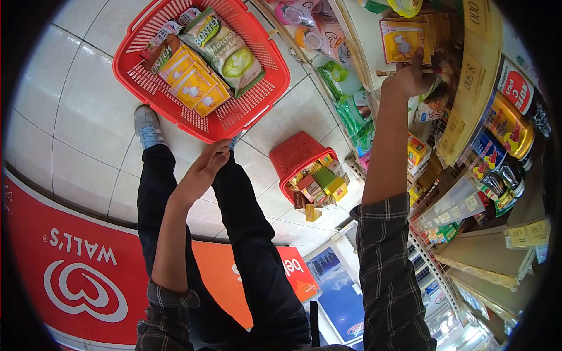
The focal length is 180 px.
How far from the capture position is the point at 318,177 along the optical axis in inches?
29.17

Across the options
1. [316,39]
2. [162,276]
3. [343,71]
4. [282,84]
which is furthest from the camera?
[343,71]

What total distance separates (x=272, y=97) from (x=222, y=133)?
162mm

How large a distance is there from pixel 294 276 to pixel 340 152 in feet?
3.653

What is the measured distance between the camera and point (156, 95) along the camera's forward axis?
31.5 cm

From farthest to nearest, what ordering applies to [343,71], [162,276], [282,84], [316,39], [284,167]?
[284,167] → [343,71] → [282,84] → [316,39] → [162,276]

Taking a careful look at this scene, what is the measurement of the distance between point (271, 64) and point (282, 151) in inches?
17.68

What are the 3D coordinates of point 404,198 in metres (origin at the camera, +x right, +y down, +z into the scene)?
(0.190, 0.032, 0.229)

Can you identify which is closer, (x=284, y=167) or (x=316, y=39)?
(x=316, y=39)

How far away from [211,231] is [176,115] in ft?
2.903

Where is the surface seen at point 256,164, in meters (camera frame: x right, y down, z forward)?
(-0.115, -0.066, 0.857)

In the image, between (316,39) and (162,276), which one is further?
(316,39)

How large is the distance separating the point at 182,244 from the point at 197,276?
0.619 feet

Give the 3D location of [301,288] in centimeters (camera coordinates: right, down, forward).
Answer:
(18.2, 96.1, 134.3)

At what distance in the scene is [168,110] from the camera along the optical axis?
1.100 ft

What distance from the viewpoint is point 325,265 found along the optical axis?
8.166ft

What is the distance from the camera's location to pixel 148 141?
1.499 ft

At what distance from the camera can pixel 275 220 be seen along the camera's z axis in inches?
53.88

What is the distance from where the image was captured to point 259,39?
325 millimetres

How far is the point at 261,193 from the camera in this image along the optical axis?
1037 millimetres

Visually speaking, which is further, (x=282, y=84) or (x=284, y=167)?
(x=284, y=167)

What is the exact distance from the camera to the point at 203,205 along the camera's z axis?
889 mm

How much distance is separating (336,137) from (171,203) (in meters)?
0.929
